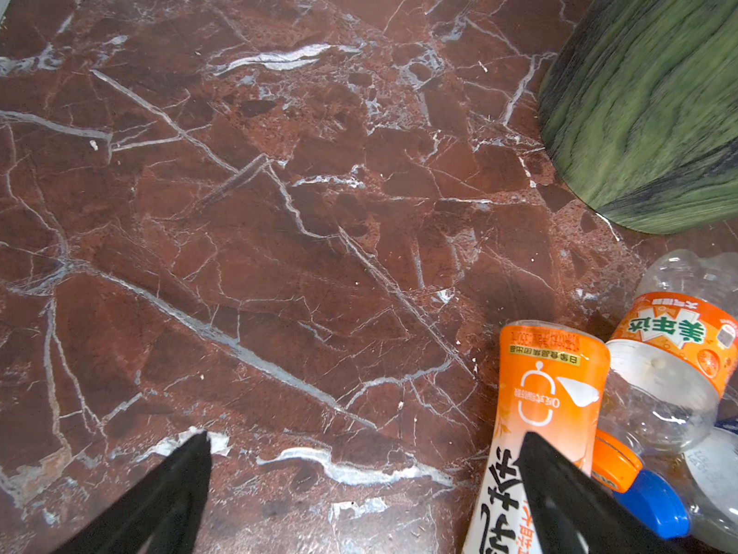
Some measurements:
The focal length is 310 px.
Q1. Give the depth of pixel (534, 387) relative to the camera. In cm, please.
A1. 17.4 centimeters.

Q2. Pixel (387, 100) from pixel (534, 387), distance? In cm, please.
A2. 22.9 centimeters.

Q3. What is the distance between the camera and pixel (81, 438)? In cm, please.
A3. 18.6 centimeters.

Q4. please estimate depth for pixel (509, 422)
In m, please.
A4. 0.179 meters.

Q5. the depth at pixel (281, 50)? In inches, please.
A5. 10.3 inches.

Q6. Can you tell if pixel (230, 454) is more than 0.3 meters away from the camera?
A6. Nope.

